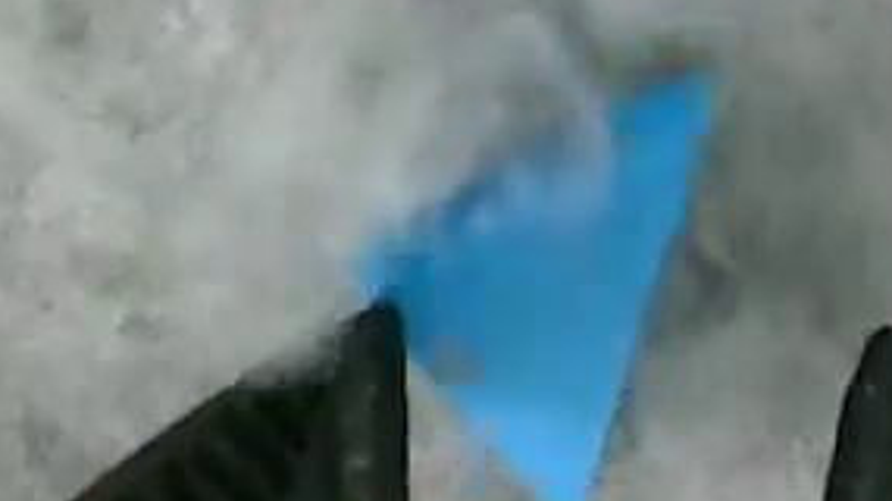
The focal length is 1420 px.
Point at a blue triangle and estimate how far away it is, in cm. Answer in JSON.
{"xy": [524, 283], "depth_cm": 13.2}
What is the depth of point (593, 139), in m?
0.123
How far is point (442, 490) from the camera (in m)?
0.149
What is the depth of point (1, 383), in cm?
14.7
